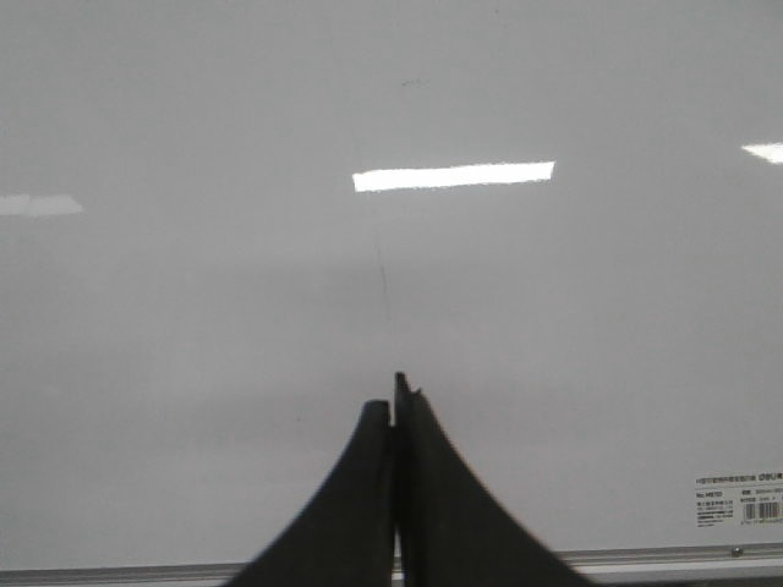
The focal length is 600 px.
Distance from the fingertips to the small printed label: 280mm.
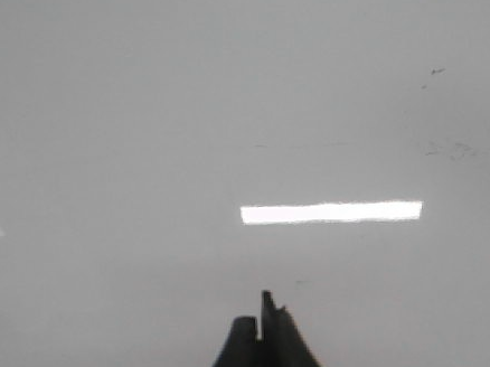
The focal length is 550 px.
Distance from the fingertips to the whiteboard at pixel (x=124, y=83): 334mm.
